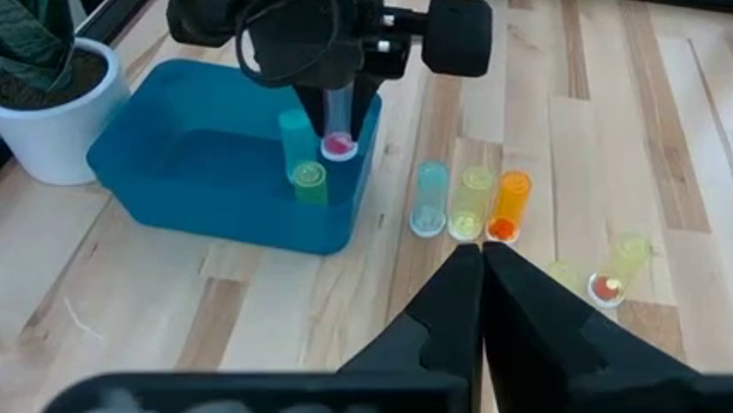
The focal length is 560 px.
[request] Is the spot at pixel x=471, y=263 nearer to the camera than the spot at pixel x=339, y=141, or the other way round?
[reply] the spot at pixel x=471, y=263
[request] what is distance of the spot at pixel x=185, y=201 to the camera
Report lengths in meters. Roughly is fine.
[reply] 0.40 m
[request] Could you tell me how far apart the spot at pixel x=154, y=206 and the spot at pixel x=339, y=141 really are, in meters? Roughly is fine.
[reply] 0.14 m
[request] the camera and the spot at pixel x=84, y=191 less than 0.2 m apart? Reply YES or NO.
[reply] NO
[request] How far is the spot at pixel x=154, y=206 from me, looking through this camera, in meters? Roughly is fine.
[reply] 0.41 m
[request] depth from camera for the spot at pixel x=132, y=365
Report lengths in meters. Roughly is fine.
[reply] 0.37 m
[request] How far away from the viewer does the spot at pixel x=528, y=300 sit, in meters? Roughly is fine.
[reply] 0.08 m
